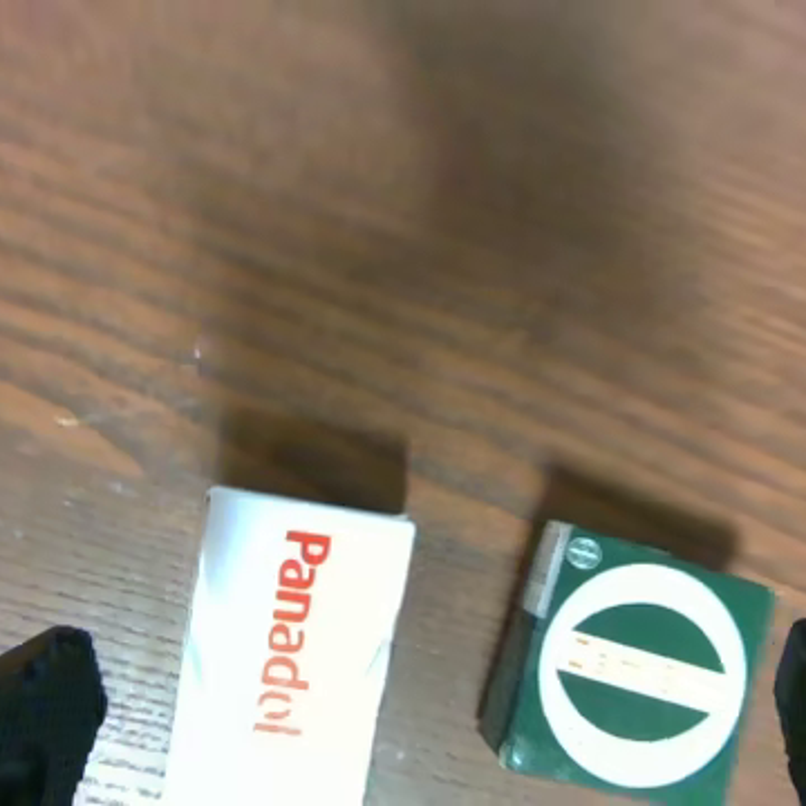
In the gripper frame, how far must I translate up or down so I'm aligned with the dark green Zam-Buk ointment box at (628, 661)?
Estimate: 2.7 inches down.
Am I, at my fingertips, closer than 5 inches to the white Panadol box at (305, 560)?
yes
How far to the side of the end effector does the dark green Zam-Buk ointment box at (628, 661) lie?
It comes to 2.1 inches right.
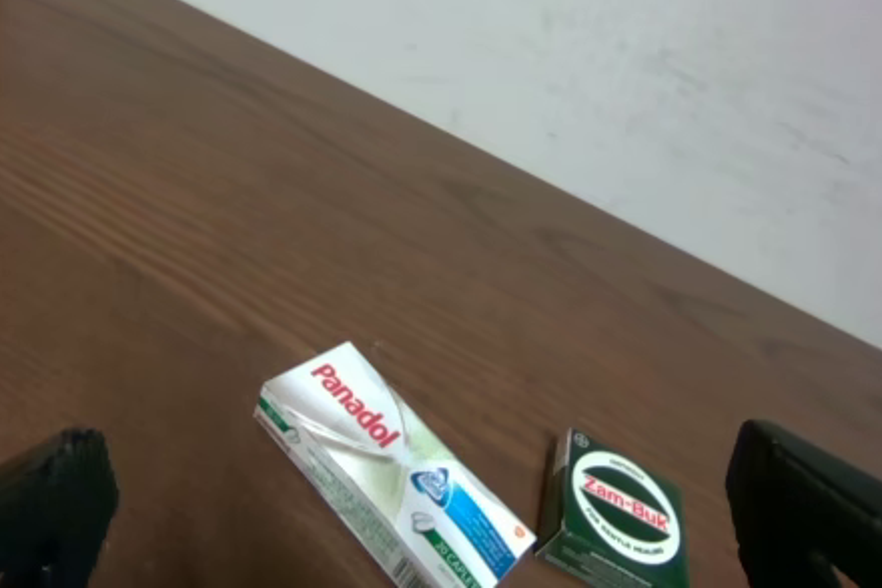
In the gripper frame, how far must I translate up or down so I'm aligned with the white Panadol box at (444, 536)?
Estimate: 5.5 inches down.
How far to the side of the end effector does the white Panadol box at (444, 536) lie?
It comes to 0.6 inches right.
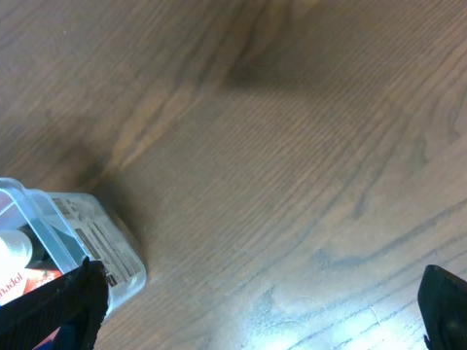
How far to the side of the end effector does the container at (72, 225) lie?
It comes to 5.8 inches left.
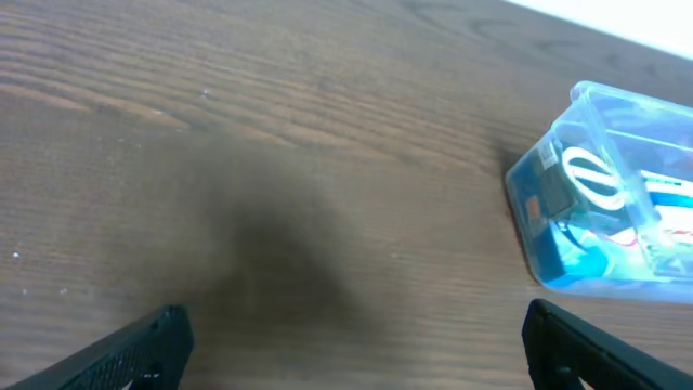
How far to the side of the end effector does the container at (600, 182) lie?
It comes to 7.4 inches right.
